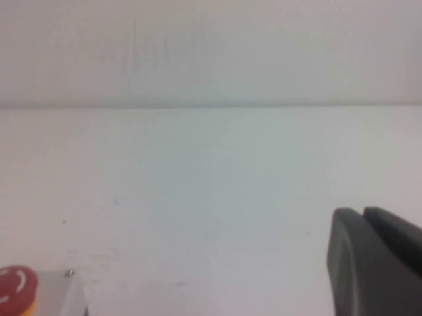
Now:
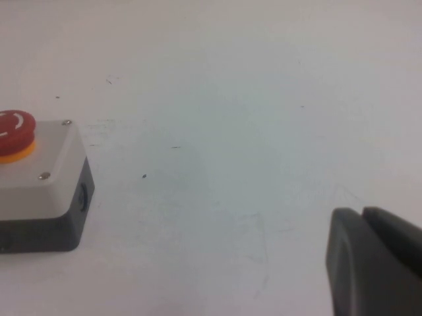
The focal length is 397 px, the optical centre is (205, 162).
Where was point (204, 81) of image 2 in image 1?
[207, 202]
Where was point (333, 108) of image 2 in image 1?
hidden
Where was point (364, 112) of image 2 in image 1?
hidden
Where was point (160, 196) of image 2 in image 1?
out of view
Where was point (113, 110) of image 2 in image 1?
[116, 238]
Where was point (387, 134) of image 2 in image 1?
hidden
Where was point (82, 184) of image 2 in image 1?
out of view
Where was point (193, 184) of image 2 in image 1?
out of view
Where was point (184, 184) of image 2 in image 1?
out of view
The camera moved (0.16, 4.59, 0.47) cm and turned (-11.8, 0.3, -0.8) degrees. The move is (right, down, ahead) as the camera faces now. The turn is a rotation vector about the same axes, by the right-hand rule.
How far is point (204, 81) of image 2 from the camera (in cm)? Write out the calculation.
In image 1: (207, 202)
Lens distortion: small
With the camera's turn undone = (207, 202) rotated by (11.8, -0.3, 0.8) degrees = (205, 120)
Disparity in y = 120 − 81 = 39 px
Pixels from centre = 120 − 162 = -42 px
Depth = (focal length × move down − pixels from centre × move ahead) ÷ disparity = (397 × 4.59 − (-42) × 0.47) ÷ 39 = (1822.23 − (-19.74)) ÷ 39 = 1841.97 ÷ 39 = 47.2 cm
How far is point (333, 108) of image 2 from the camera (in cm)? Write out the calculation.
In image 1: hidden, so can't triangulate
Estimated depth ≈ 41.5 cm
